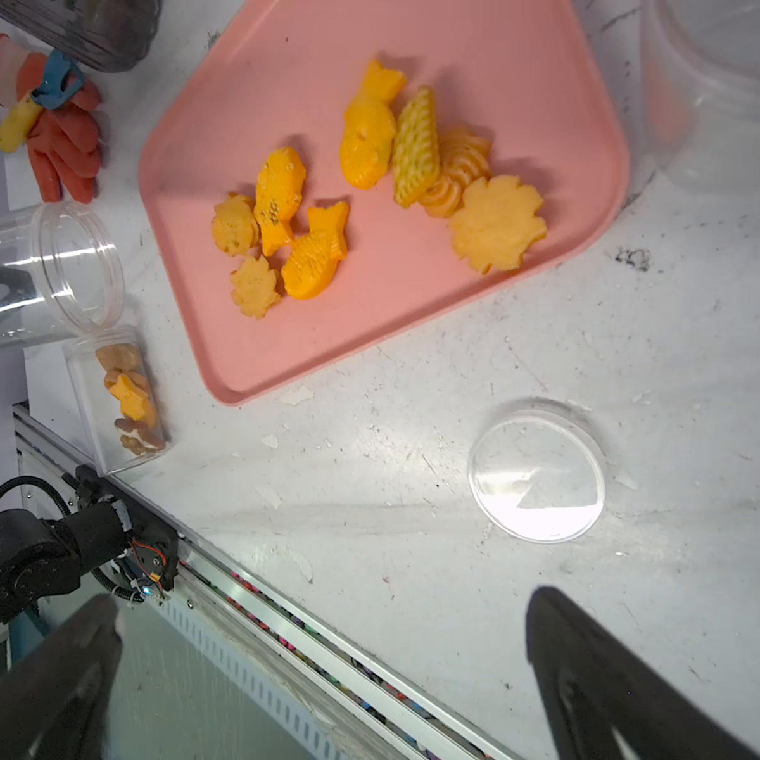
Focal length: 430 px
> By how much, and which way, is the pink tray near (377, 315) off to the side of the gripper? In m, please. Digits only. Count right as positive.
+0.034
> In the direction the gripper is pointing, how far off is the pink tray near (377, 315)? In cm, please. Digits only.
19.2
